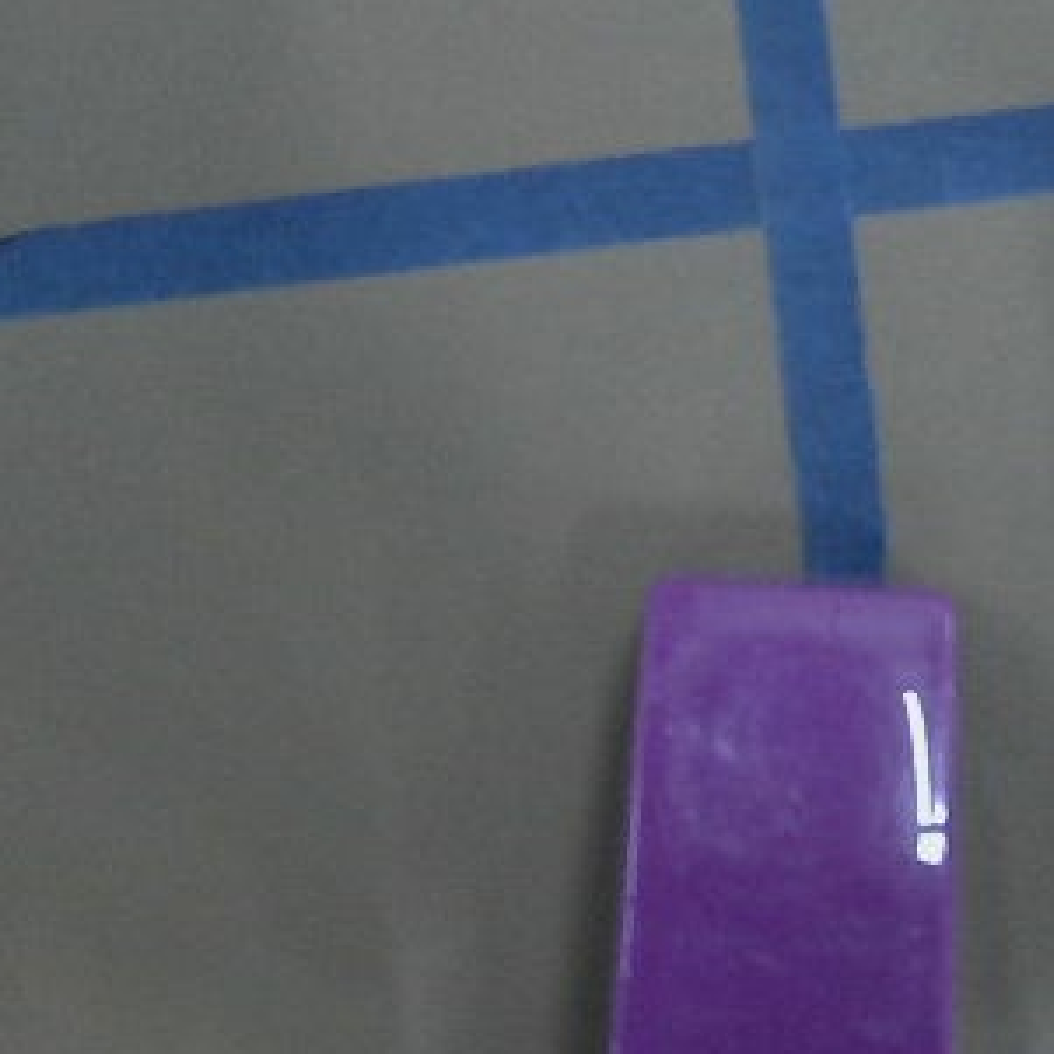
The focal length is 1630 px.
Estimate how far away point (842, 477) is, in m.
0.183
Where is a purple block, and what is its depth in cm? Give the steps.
Location: (786, 915)
Opposite edges: (626, 918), (952, 924)
Apparent size = √((952 − 626)² + (924 − 918)²) = 326 px
Physical size ≈ 3.0 cm
Distance = focal length × physical size / apparent size = 1630 × 3.0 / 326 = 15.0 cm
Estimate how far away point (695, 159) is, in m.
0.185
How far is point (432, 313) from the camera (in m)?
0.185
